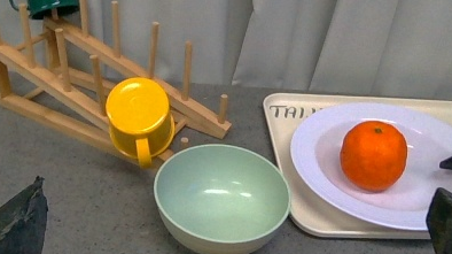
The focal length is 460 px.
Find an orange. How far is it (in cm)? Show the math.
Pixel: (373, 153)
Opposite edges: (365, 188), (382, 122)
Apparent size = sqrt((382 - 365)^2 + (188 - 122)^2) = 68 px
Real size: about 7.8 cm
Depth = focal length * real size / apparent size = 460 * 7.8 / 68 = 52.8 cm
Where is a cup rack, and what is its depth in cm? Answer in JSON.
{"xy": [49, 76], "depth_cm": 57.8}
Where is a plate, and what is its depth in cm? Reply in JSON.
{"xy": [399, 207], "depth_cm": 52.4}
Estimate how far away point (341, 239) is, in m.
0.484
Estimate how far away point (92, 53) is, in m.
0.658
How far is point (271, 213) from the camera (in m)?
0.466
